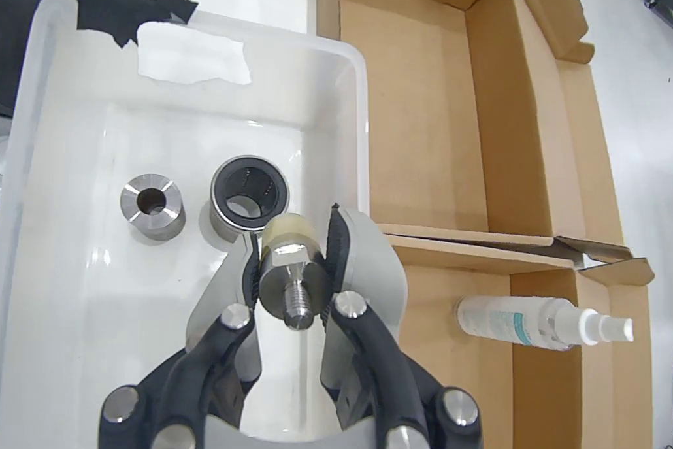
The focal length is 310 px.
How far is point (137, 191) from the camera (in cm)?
20.2
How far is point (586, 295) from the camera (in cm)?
29.6
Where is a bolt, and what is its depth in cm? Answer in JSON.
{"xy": [286, 278], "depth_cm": 10.7}
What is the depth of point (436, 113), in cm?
34.6
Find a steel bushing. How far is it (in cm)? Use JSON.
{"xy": [151, 206], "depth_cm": 21.6}
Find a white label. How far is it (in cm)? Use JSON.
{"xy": [192, 54], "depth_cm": 20.8}
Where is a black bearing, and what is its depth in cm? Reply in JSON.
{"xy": [247, 195], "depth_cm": 23.8}
